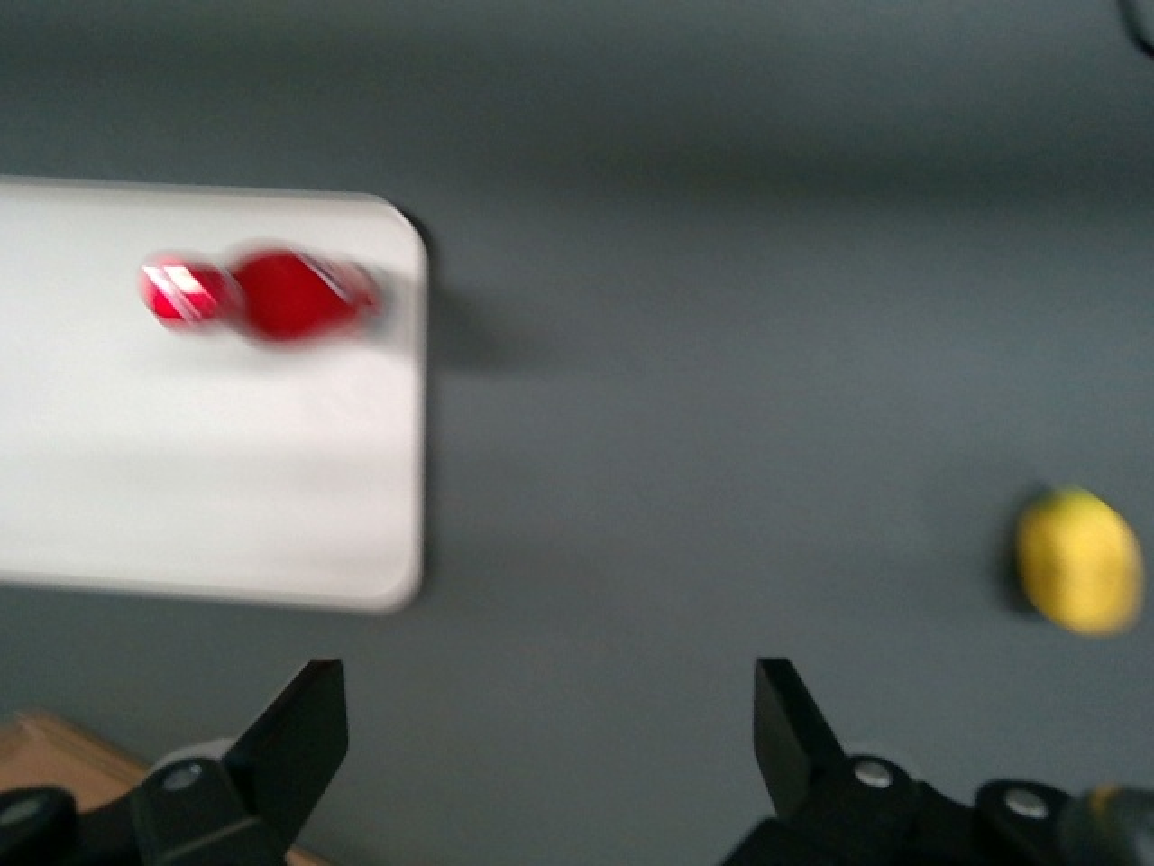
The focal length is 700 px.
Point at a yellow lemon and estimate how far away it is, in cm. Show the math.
Position in the image: (1079, 558)
Opposite edges: (1080, 489), (1080, 632)
Span in the image = 632 - 489 = 143 px
Real span ≈ 8.5 cm
Depth = focal length * real span / span in the image = 700 * 8.5 / 143 = 41.6 cm
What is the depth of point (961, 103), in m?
0.412
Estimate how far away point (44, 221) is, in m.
0.440
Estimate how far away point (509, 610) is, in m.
0.473
